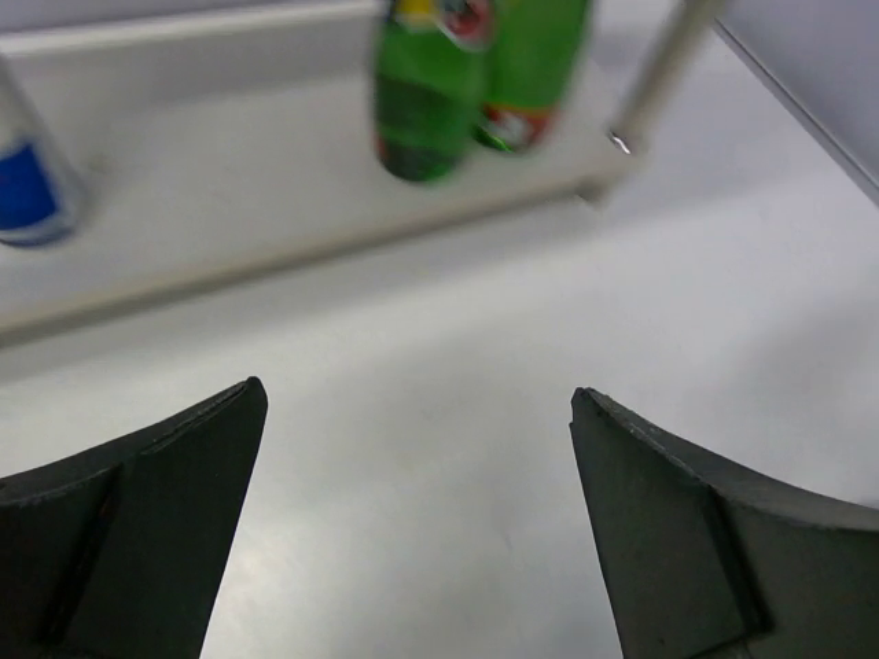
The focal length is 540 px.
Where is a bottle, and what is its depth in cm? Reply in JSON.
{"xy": [434, 41], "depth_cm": 26.0}
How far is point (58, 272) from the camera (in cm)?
28.5
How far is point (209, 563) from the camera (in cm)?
11.6
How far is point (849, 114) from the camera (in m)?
0.57
